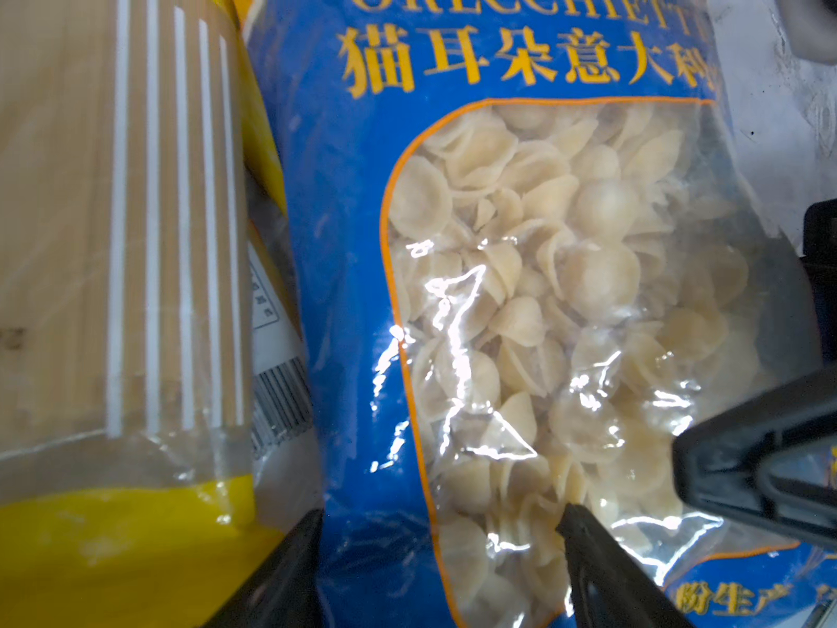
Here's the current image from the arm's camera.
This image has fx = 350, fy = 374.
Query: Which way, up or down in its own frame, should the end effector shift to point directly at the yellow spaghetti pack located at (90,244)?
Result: Up.
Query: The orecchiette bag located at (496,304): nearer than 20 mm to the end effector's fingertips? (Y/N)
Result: N.
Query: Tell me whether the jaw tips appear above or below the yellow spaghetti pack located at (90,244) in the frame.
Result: Below.
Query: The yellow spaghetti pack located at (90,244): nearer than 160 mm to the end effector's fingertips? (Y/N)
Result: Y.
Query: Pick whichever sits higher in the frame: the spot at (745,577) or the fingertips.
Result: The fingertips.
